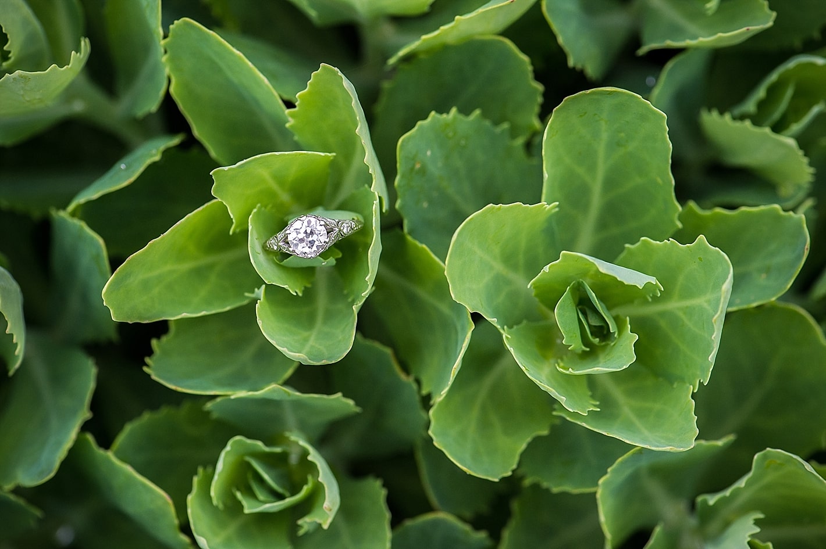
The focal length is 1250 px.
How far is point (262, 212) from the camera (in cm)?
22.5
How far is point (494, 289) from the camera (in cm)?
22.3
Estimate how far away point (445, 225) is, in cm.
23.6
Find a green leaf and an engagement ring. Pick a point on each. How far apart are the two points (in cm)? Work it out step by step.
Green leaf: pixel (608, 172), depth ≈ 23.0 cm
Engagement ring: pixel (312, 235), depth ≈ 21.9 cm
Gap in the image plane ≈ 5.5 cm
Depth gap = 23.0 − 21.9 = 1.1 cm
Total distance = √(gap in the image plane² + depth gap²) = √(5.5² + 1.1²) = 5.6 cm
